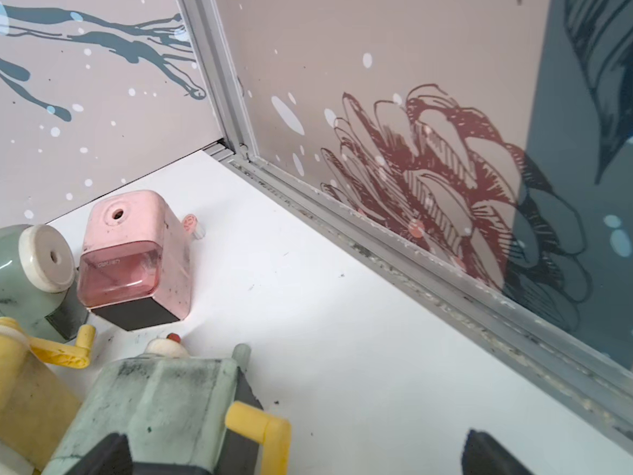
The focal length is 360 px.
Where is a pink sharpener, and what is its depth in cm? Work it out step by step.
Location: (140, 260)
Opposite edges: (135, 191), (135, 329)
Apparent size = 329 - 191 = 138 px
True size ~ 9.5 cm
Depth = focal length * true size / apparent size = 360 * 9.5 / 138 = 24.8 cm
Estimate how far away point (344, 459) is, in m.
0.185
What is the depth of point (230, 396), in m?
0.164
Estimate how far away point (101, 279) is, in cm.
23.8
